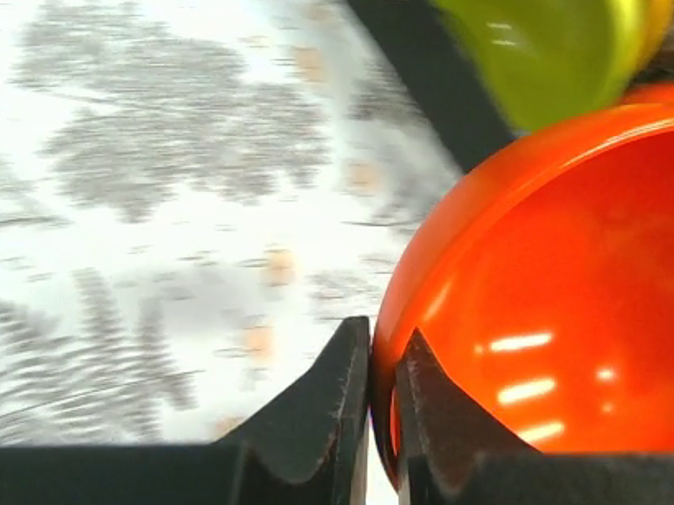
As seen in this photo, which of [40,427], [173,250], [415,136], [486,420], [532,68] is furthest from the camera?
[415,136]

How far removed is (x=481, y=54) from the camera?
0.321 m

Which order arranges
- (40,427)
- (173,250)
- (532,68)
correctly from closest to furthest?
(40,427) < (173,250) < (532,68)

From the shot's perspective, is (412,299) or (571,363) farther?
(571,363)

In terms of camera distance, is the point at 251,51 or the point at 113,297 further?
the point at 251,51

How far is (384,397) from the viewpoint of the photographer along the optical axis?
125 mm

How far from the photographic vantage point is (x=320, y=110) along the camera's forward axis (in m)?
0.308

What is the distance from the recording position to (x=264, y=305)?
29.1 centimetres

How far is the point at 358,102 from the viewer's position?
1.044 feet

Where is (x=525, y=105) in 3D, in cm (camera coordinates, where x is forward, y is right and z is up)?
(30.7, 9.2, 7.1)

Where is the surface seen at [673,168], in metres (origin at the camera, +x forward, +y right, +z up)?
(0.139, 0.075, 0.019)

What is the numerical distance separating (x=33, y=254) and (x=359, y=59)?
0.172 metres

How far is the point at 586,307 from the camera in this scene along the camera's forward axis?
164 millimetres

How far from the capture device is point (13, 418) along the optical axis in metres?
0.243

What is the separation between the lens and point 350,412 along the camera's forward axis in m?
0.096

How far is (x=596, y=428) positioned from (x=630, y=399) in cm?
1.2

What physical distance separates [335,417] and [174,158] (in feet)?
0.676

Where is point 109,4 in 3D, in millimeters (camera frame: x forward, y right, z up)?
(264, -91, 99)

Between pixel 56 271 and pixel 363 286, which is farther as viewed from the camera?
pixel 363 286

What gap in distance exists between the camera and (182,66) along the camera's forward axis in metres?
0.278

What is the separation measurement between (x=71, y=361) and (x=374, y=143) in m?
0.169

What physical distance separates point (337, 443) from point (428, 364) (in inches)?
1.35

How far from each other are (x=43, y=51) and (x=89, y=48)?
17 mm
